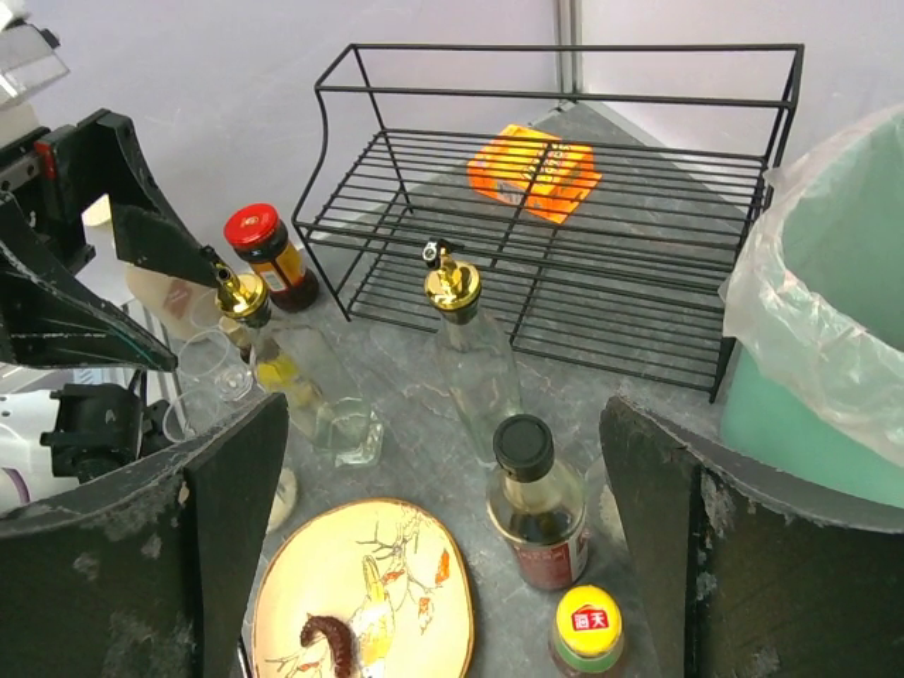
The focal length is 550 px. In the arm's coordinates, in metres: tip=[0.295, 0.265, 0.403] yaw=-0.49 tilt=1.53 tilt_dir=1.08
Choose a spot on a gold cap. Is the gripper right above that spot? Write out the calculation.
Gold cap: pixel (454, 281)
Where the gripper would land: (532, 640)
Offset right in the picture ~ -0.014 m
Offset up in the picture ~ 0.159 m
Picture right, in the arm's axes = (cos(yaw), sin(yaw)) = (cos(-0.49), sin(-0.49)) = (0.882, -0.471)
Picture up, in the arm's axes = (-sin(yaw), cos(yaw)) = (0.471, 0.882)
Move = offset right * picture right + offset up * picture up = -0.014 * (0.882, -0.471) + 0.159 * (0.471, 0.882) = (0.063, 0.147) m
Goal = tip + move = (0.295, 0.265) + (0.063, 0.147) = (0.358, 0.412) m
Length of the move = sqrt(0.063**2 + 0.147**2) = 0.160 m
Lined up (within 0.02 m)? 0.160 >= 0.02, so no
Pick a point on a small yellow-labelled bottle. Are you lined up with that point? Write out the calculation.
Small yellow-labelled bottle: pixel (588, 632)
Where the gripper would land: (532, 640)
Offset right in the picture ~ 0.037 m
Offset up in the picture ~ -0.025 m
Picture right, in the arm's axes = (cos(yaw), sin(yaw)) = (cos(-0.49), sin(-0.49)) = (0.882, -0.471)
Picture up, in the arm's axes = (-sin(yaw), cos(yaw)) = (0.471, 0.882)
Move = offset right * picture right + offset up * picture up = 0.037 * (0.882, -0.471) + (-0.025) * (0.471, 0.882) = (0.021, -0.039) m
Goal = tip + move = (0.295, 0.265) + (0.021, -0.039) = (0.316, 0.226) m
Length of the move = sqrt(0.021**2 + (-0.039)**2) = 0.044 m
Lined up (within 0.02 m)? 0.044 >= 0.02, so no
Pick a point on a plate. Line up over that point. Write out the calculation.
Plate: pixel (375, 564)
Where the gripper would land: (532, 640)
Offset right in the picture ~ -0.137 m
Offset up in the picture ~ 0.068 m
Picture right, in the arm's axes = (cos(yaw), sin(yaw)) = (cos(-0.49), sin(-0.49)) = (0.882, -0.471)
Picture up, in the arm's axes = (-sin(yaw), cos(yaw)) = (0.471, 0.882)
Move = offset right * picture right + offset up * picture up = -0.137 * (0.882, -0.471) + 0.068 * (0.471, 0.882) = (-0.089, 0.125) m
Goal = tip + move = (0.295, 0.265) + (-0.089, 0.125) = (0.206, 0.390) m
Length of the move = sqrt((-0.089)**2 + 0.125**2) = 0.153 m
Already lined up (within 0.02 m)? 0.153 >= 0.02, so no
